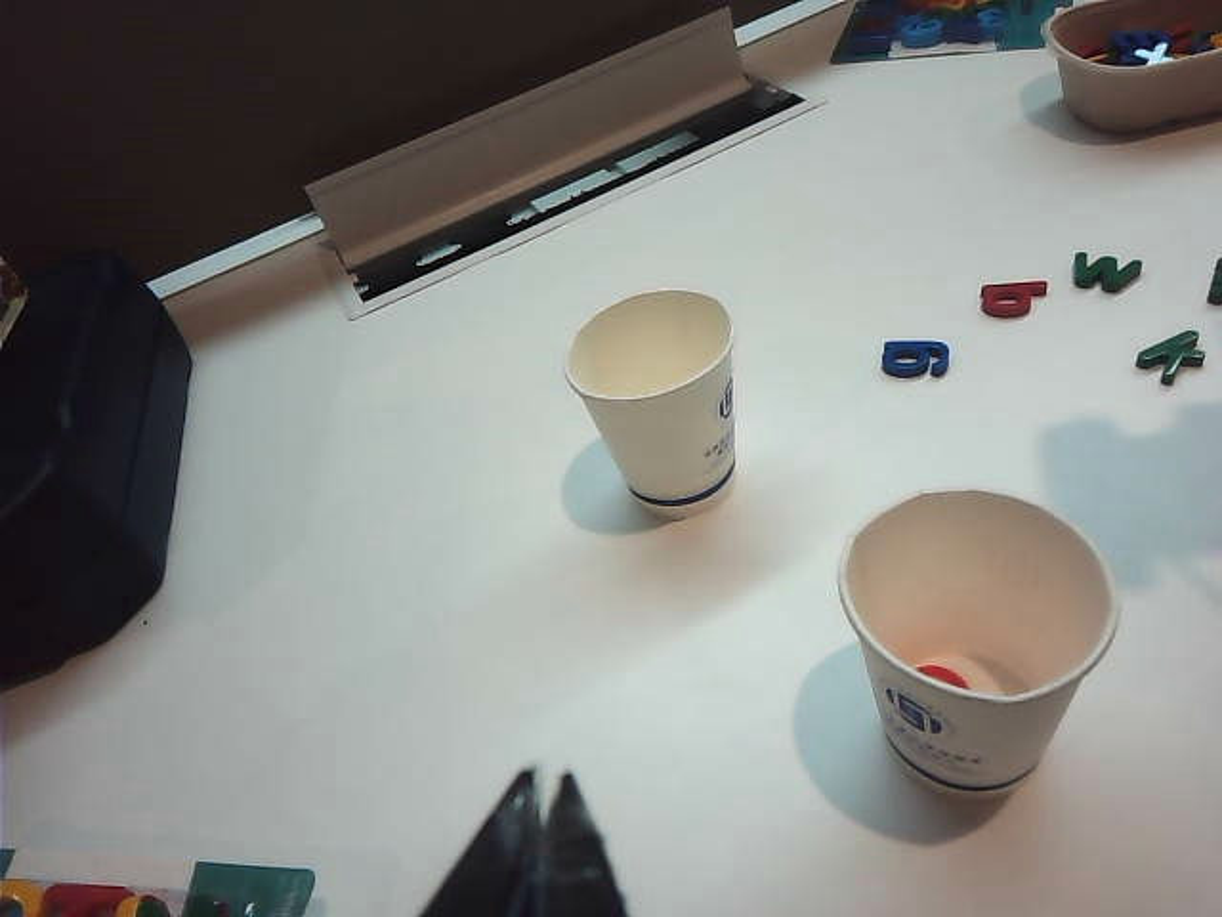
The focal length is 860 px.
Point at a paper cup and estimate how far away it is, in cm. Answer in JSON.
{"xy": [978, 640], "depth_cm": 30.4}
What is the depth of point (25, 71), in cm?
55.7
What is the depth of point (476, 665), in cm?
37.0
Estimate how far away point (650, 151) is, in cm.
67.7
